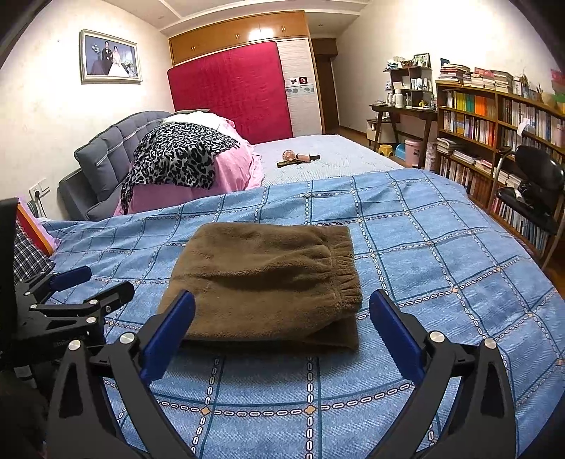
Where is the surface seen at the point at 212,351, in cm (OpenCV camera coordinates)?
(-9.9, 17.7, 27.6)

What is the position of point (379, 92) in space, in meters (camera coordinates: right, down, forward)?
(1.718, -2.409, 2.887)

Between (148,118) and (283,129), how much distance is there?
6.635ft

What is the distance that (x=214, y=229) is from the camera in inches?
15.54

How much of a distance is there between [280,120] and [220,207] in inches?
115.67

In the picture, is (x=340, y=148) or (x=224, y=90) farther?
(x=224, y=90)

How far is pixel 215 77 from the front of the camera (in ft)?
8.65

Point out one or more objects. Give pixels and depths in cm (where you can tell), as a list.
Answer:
- black chair (533,191)
- leopard-print cloth (180,155): 95.3 cm
- grey headboard (106,155): 108.3 cm

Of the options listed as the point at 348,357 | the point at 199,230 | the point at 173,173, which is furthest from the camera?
the point at 173,173

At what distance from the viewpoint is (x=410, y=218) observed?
0.46 metres

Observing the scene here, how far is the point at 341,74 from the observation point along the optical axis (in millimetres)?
4098

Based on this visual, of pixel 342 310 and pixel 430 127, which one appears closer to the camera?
pixel 342 310

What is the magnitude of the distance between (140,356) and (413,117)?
3339mm

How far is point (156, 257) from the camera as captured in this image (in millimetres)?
492

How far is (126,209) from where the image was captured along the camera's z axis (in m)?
1.07

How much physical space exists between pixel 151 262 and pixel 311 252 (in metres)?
0.41

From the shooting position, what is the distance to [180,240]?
0.53 m

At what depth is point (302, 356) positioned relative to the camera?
0.840 feet
